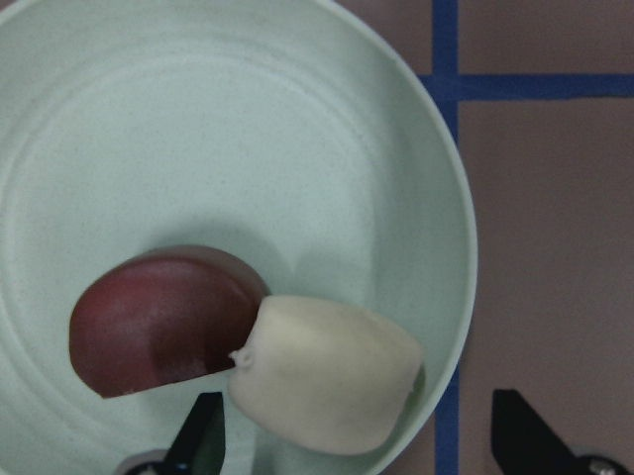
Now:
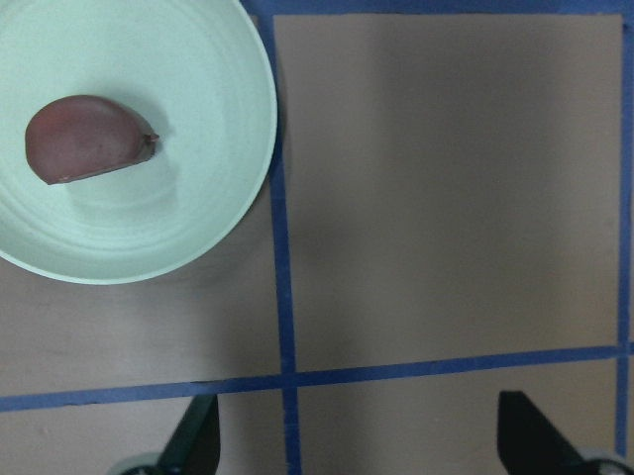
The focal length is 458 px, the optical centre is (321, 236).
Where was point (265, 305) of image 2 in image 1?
out of view
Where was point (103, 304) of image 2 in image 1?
out of view
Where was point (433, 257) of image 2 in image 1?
out of view
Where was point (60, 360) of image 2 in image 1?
out of view
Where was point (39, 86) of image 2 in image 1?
[91, 213]
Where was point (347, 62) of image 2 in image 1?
[569, 175]
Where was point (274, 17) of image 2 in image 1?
[459, 104]
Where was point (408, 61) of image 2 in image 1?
out of view
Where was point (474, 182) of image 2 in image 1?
out of view
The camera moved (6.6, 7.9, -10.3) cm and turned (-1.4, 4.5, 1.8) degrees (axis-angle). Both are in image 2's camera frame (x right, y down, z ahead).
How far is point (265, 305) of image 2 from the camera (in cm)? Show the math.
Same point in image 1: out of view, so can't triangulate
Estimated depth ~ 29.9 cm
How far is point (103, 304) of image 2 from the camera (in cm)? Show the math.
Same point in image 1: out of view, so can't triangulate
Estimated depth ~ 28.8 cm
